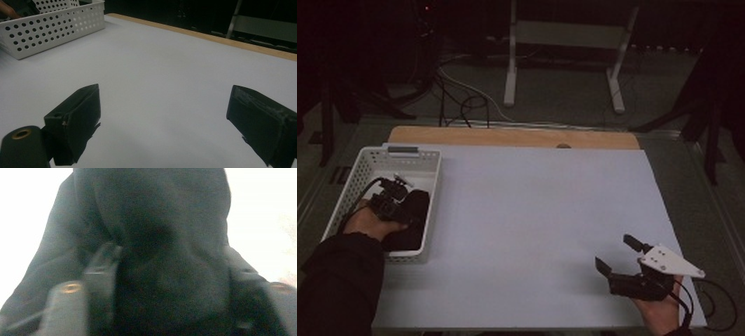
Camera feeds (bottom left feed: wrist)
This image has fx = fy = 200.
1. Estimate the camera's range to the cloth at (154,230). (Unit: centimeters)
about 8 centimeters
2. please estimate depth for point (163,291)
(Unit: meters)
about 0.08 meters
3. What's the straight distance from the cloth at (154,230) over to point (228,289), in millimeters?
about 39 millimeters
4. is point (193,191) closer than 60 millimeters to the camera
no
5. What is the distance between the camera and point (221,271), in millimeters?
about 83 millimeters
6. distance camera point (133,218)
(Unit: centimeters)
about 8 centimeters
